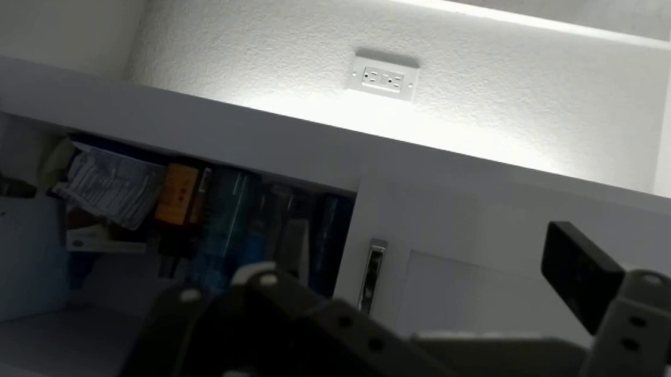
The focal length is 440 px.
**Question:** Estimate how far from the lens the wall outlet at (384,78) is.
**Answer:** around 75.6 centimetres

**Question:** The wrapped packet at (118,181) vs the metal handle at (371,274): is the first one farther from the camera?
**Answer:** yes

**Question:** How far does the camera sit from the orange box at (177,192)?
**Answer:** around 43.0 centimetres

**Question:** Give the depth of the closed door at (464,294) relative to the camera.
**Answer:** around 37.1 centimetres

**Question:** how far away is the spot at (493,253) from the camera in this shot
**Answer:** around 37.3 centimetres

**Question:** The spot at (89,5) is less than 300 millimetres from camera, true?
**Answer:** no

